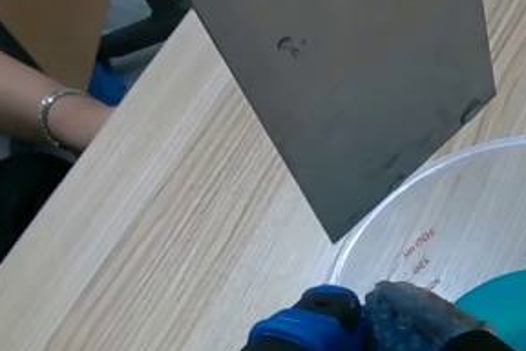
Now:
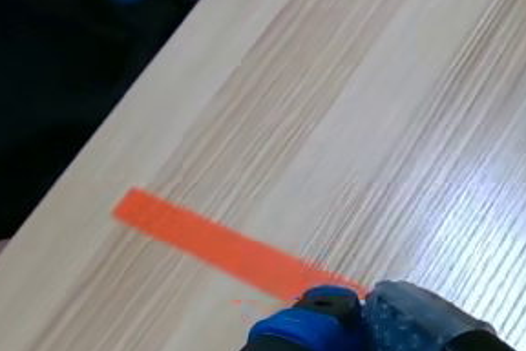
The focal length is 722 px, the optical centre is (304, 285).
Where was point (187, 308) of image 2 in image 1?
out of view
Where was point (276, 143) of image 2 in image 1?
out of view
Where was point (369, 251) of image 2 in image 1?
out of view
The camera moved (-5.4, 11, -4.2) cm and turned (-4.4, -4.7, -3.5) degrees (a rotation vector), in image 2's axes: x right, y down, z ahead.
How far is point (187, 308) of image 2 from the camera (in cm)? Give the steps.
In image 1: out of view, so can't triangulate
Depth by eye: about 33.2 cm
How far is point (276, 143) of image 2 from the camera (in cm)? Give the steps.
In image 1: out of view, so can't triangulate
Depth by eye: about 36.1 cm
